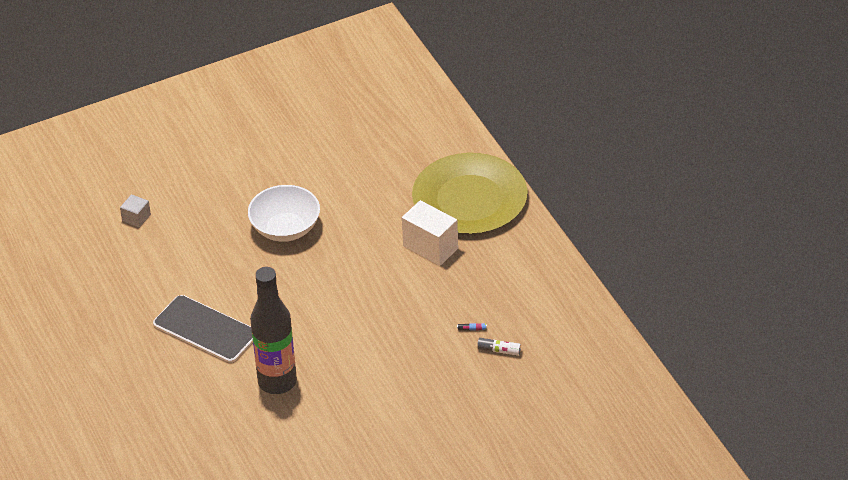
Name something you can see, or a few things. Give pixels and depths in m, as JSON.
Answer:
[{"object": "plate", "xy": [472, 190], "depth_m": 4.301}, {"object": "phone", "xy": [205, 328], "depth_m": 4.101}]

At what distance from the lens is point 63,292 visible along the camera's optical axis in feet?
13.705

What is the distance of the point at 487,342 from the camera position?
13.278ft

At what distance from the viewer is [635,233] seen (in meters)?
5.151

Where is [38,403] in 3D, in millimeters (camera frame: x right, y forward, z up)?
(-583, 4015, -247)

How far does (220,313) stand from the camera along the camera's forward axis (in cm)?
412.2

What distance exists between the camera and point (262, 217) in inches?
167.83

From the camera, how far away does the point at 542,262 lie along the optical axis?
4.187m

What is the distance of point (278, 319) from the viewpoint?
390.9cm

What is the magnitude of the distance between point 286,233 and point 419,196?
8.81 inches

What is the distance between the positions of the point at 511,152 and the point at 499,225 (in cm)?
111.0

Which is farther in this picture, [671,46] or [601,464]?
[671,46]

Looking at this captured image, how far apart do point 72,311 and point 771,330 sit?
1.450 metres

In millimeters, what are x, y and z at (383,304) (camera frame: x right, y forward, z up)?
(-63, 4135, -101)

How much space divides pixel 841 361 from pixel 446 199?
0.998 m

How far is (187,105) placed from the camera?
4.475m

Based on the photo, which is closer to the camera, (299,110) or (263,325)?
(263,325)

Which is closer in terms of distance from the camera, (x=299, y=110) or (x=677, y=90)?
(x=299, y=110)
